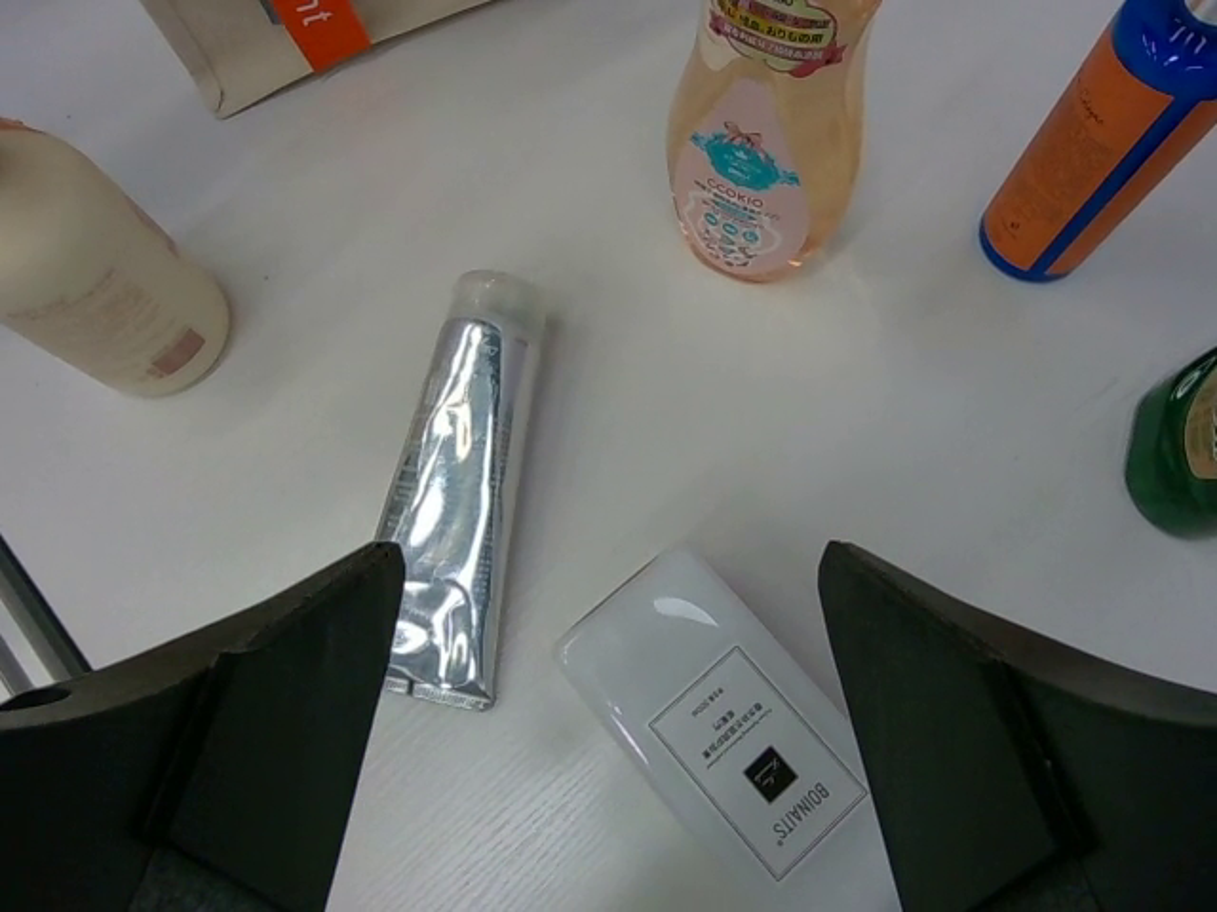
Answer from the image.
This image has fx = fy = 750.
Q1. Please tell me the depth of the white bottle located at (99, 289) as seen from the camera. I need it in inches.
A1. about 12 inches

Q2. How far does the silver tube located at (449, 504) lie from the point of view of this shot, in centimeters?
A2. about 34 centimeters

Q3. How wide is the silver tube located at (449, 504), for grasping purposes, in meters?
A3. about 0.06 meters

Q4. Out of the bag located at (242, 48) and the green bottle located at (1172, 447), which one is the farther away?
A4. the bag

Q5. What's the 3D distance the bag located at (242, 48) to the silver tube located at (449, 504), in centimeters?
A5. about 30 centimeters

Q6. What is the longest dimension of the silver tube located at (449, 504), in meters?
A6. about 0.20 meters

